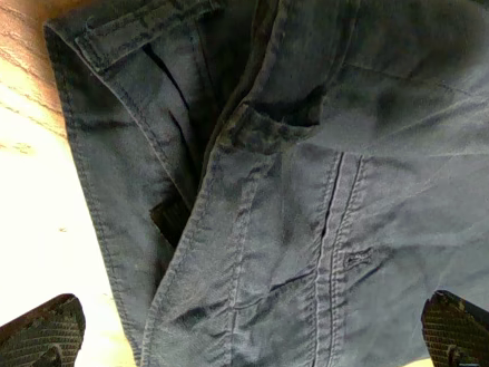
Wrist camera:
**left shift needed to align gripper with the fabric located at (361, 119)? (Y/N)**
N

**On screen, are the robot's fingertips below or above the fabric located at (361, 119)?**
below

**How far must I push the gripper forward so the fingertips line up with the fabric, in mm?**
72

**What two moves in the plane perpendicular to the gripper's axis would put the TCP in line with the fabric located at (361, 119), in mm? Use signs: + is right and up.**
[44, 31]

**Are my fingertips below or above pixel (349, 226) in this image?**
below

